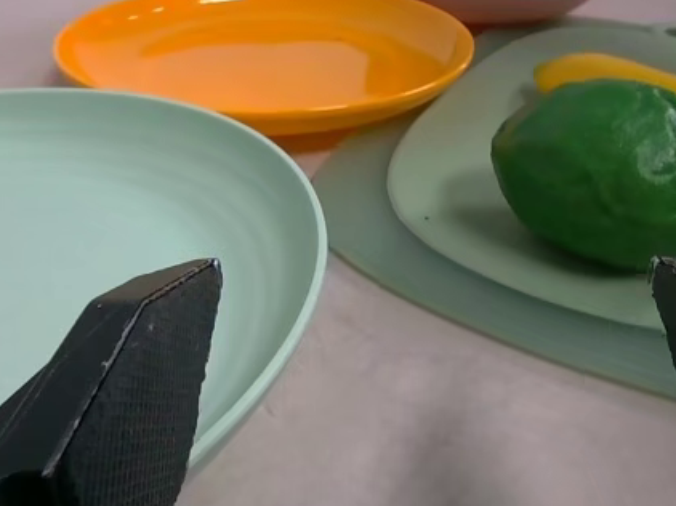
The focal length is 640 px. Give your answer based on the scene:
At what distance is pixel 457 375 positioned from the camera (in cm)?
15.2

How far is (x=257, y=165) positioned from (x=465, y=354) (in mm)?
86

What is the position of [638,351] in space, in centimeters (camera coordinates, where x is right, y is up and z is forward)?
(7.6, -2.5, 15.6)

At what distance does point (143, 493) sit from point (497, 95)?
25.0 cm

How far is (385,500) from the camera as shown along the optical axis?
12.6 cm

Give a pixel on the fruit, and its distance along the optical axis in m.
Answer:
(619,173), 0.153 m

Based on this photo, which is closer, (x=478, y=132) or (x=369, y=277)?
(x=369, y=277)

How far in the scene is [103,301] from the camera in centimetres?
7.9

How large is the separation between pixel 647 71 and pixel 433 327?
15.7 centimetres

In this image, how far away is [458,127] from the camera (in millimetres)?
253

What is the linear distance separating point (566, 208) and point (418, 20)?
0.205 meters

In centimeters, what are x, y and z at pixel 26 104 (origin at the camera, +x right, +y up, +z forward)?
(-11.3, 5.4, 23.4)

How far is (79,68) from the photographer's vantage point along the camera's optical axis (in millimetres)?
262

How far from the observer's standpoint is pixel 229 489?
0.421 ft

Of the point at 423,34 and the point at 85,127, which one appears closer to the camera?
the point at 85,127

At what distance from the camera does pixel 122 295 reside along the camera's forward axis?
8.0cm

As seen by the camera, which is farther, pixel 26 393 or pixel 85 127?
pixel 85 127

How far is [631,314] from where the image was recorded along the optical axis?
165mm
